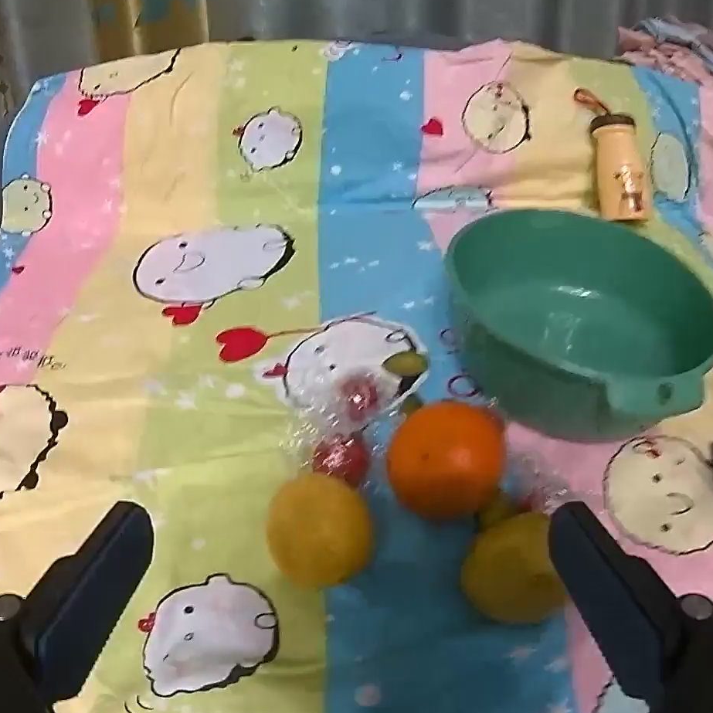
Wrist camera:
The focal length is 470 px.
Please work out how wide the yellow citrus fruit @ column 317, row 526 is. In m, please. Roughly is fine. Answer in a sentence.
From the image, the width of the yellow citrus fruit @ column 317, row 526 is estimated at 0.05 m.
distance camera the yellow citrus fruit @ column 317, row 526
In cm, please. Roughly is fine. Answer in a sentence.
The range from the camera to the yellow citrus fruit @ column 317, row 526 is 21 cm.
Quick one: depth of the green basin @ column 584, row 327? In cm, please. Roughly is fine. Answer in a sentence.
Measured from the camera, the green basin @ column 584, row 327 is 37 cm away.
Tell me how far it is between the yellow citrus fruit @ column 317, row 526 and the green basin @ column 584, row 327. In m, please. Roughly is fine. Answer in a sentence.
Between the yellow citrus fruit @ column 317, row 526 and the green basin @ column 584, row 327, the distance is 0.29 m.
